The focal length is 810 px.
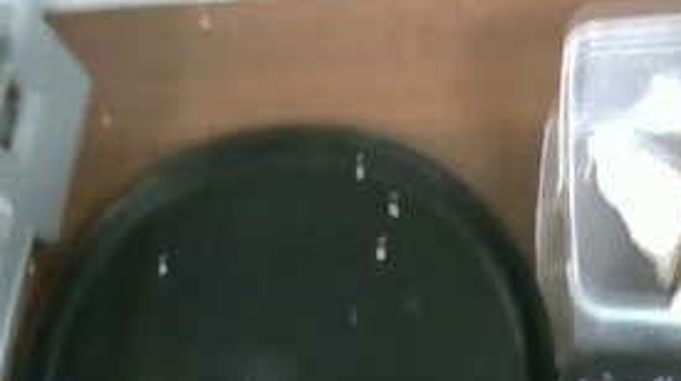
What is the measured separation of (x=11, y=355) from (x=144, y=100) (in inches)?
9.34

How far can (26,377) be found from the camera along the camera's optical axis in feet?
1.763

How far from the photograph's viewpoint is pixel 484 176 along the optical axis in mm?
581

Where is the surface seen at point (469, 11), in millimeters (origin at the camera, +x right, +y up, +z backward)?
(99, 139, -657)

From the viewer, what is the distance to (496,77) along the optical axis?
2.040 ft

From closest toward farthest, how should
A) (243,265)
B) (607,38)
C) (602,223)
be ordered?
(607,38) → (602,223) → (243,265)

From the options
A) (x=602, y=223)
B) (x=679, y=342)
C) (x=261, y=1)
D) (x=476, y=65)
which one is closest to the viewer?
(x=679, y=342)

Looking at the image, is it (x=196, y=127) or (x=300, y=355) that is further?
(x=196, y=127)

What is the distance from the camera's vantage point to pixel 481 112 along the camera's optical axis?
0.609 metres

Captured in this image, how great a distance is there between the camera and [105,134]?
0.659 m

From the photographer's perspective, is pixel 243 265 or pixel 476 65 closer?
pixel 243 265

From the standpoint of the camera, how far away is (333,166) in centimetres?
59.8

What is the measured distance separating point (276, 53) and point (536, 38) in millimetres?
203

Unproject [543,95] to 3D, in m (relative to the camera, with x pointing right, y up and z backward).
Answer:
(0.146, 0.068, -0.607)

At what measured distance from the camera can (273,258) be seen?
0.570 meters

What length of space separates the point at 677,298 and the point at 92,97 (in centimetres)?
47.6

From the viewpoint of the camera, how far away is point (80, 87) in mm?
667

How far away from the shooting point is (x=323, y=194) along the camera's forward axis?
23.17 inches

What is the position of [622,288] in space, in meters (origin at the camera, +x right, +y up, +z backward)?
(0.175, -0.062, -0.513)

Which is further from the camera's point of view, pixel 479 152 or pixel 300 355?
pixel 479 152

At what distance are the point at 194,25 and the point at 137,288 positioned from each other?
247mm

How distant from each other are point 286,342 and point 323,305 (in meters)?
0.036

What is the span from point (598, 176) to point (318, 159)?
0.194 m
